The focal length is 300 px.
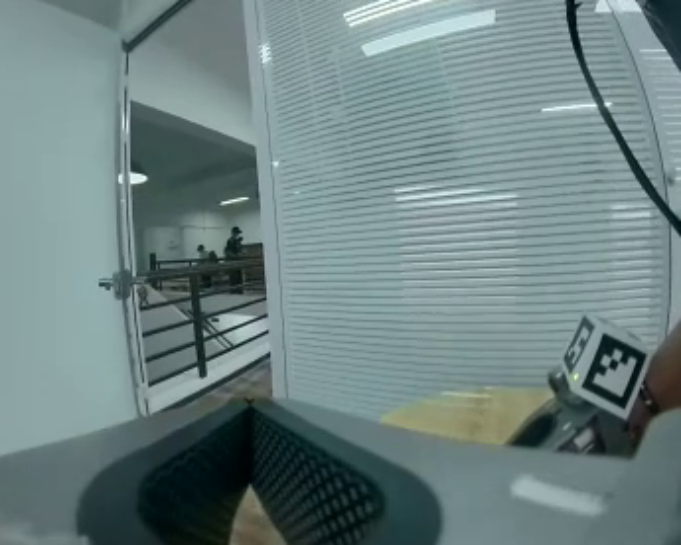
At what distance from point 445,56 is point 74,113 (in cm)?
160.5

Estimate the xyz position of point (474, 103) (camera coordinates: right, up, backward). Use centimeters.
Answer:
(37.7, 42.4, -73.6)

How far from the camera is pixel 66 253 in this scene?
97.0 centimetres

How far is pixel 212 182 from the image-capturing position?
360.2cm

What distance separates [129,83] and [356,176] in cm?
161.7

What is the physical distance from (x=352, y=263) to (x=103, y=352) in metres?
1.30

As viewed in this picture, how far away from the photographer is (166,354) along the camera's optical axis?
1.82 m

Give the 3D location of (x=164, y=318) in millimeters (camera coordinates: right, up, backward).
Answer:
(-1290, -383, -1967)

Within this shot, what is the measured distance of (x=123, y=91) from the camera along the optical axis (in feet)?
3.81

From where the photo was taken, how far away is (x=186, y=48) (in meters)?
1.79

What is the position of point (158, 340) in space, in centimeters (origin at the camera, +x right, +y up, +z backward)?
(-129.3, -54.1, -189.3)

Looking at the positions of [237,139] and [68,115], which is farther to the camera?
[237,139]

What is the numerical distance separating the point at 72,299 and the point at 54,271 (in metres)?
0.16

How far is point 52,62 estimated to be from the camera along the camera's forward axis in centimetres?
76.9

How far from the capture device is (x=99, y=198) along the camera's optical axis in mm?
1122

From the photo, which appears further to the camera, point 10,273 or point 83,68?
point 83,68

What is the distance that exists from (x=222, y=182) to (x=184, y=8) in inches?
112.86

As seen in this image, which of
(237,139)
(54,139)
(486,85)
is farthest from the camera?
(237,139)

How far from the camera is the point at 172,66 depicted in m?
1.68

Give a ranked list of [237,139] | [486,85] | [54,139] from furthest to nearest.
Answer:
1. [237,139]
2. [54,139]
3. [486,85]

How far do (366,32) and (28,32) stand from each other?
1573mm

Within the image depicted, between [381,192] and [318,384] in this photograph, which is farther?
[318,384]

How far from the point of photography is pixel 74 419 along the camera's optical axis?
0.99 m
